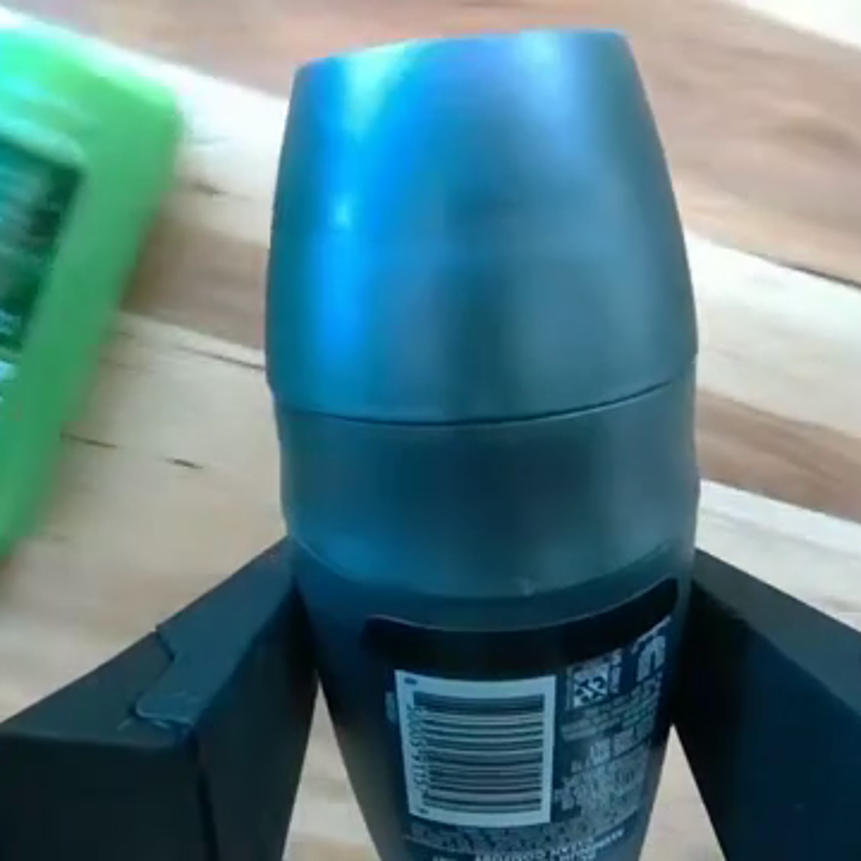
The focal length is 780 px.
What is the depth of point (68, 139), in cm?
11.5
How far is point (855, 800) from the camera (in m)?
0.059
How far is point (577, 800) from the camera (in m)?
0.080
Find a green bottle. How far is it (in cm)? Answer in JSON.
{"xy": [29, 166], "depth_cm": 11.4}
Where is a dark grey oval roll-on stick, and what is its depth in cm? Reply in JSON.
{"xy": [481, 314], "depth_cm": 6.6}
